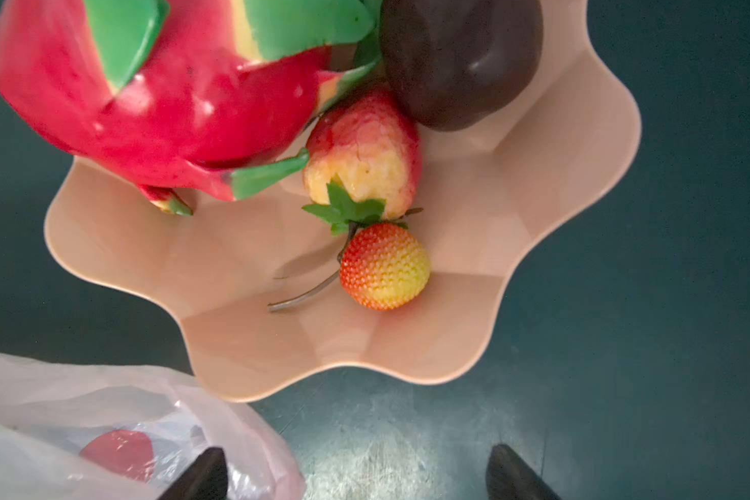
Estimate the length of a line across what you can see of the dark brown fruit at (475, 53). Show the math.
Actual span ≈ 5.8 cm
Opposite edges: (383, 53), (541, 53)
Span in the image = 541 - 383 = 158 px
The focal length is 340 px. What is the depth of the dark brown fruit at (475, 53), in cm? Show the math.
Distance = focal length × actual span / span in the image = 340 × 5.8 / 158 = 12.5 cm
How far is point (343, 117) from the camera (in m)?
0.151
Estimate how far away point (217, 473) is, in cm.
8.5
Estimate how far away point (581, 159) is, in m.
0.129
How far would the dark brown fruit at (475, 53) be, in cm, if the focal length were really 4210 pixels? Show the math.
Distance = focal length × actual span / span in the image = 4210 × 5.8 / 158 = 154.5 cm
